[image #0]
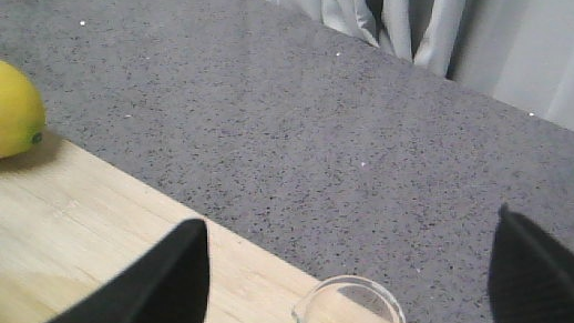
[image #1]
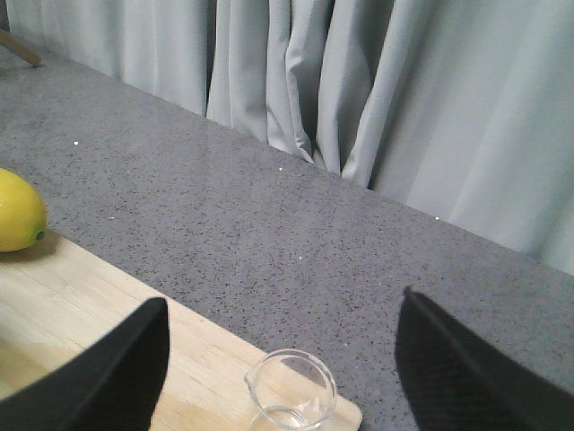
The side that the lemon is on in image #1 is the left.
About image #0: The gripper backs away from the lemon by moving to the right.
